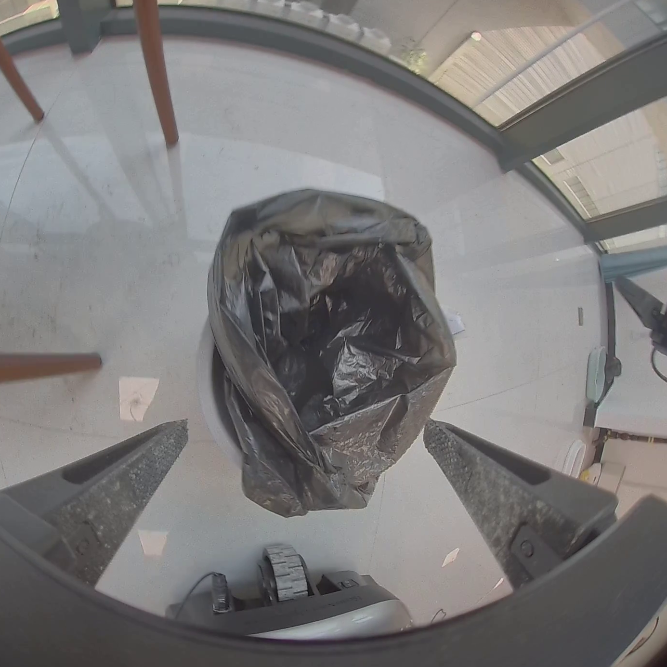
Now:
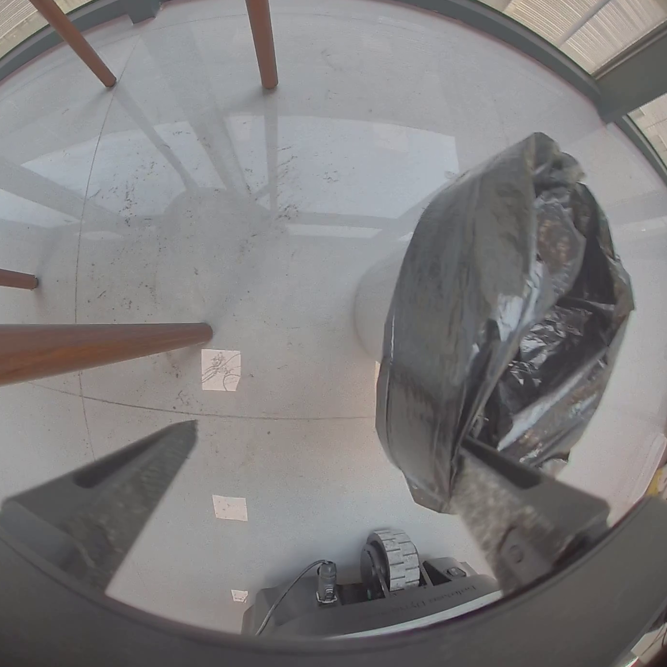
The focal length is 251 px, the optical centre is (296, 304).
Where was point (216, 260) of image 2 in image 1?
[109, 297]
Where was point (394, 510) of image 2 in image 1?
[282, 527]
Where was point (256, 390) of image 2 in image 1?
[141, 414]
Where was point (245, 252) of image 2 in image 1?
[134, 291]
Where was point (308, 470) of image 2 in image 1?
[194, 489]
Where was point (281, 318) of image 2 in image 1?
[162, 350]
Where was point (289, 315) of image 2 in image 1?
[169, 348]
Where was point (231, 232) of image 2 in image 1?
[124, 273]
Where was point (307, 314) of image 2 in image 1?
[184, 348]
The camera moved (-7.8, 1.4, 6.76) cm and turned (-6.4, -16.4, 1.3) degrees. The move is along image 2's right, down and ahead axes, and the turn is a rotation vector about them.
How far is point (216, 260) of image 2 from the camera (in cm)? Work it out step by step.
In image 1: (109, 297)
Lens distortion: too large to triangulate
Depth by eye ≈ 34.6 cm
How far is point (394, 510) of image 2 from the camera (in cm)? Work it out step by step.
In image 1: (282, 527)
Lens distortion: too large to triangulate
Depth by eye ≈ 36.8 cm
